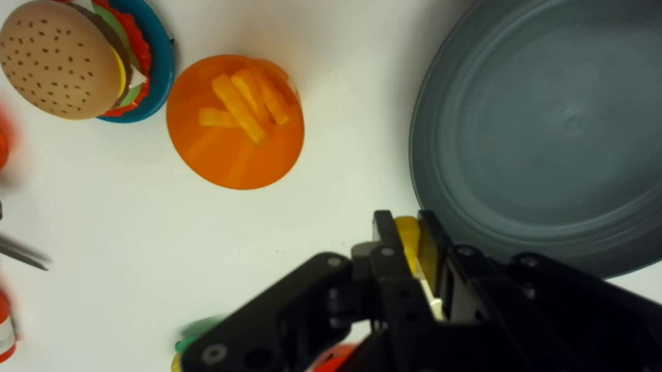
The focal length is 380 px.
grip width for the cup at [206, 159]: 3.1 inches.
